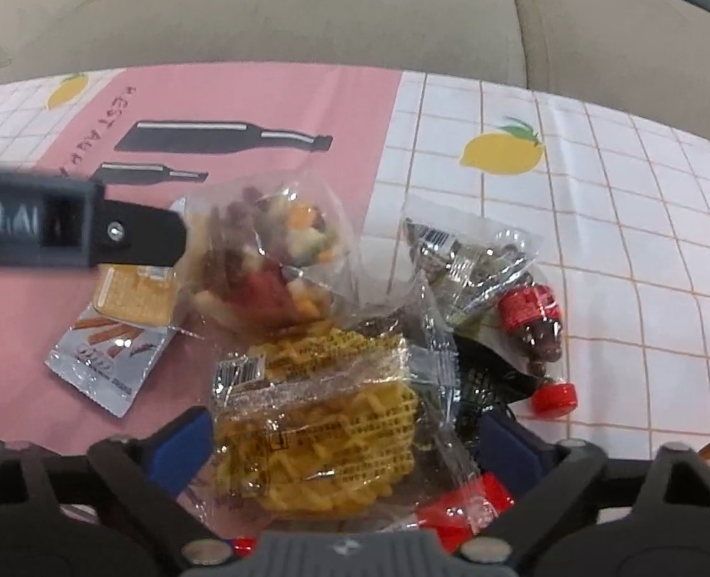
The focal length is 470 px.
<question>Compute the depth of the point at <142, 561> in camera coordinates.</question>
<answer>About 2.0 inches from the camera.</answer>
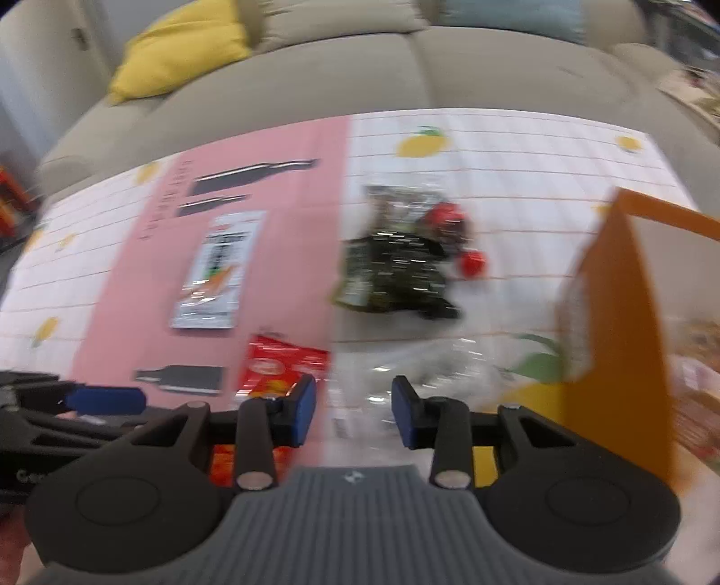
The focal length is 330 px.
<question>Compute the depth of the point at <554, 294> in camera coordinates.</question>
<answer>About 9.3 inches from the camera.</answer>
